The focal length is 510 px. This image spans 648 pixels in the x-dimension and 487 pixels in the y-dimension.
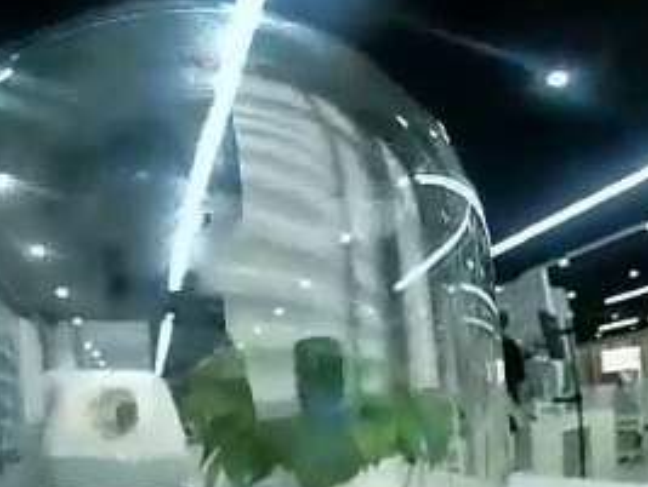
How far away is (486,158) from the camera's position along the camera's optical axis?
362.5cm

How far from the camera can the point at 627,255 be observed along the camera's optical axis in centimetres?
446.0

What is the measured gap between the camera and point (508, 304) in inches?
187.26

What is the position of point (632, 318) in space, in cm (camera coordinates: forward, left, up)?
(477.1, -331.3, -50.5)

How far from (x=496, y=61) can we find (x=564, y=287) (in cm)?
303.2

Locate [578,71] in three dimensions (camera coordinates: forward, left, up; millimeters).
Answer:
(2746, -1566, 1128)

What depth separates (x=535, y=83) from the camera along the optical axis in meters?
2.902

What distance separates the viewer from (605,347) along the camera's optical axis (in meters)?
4.789

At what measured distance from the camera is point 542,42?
8.545ft

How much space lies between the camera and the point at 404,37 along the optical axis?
267.5 cm

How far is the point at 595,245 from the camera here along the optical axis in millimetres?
4455

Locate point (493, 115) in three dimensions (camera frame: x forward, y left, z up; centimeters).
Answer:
(320.8, -112.7, 88.6)

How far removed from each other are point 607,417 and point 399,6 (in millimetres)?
3627

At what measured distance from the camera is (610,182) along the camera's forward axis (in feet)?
12.083

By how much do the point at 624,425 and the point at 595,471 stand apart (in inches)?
25.81
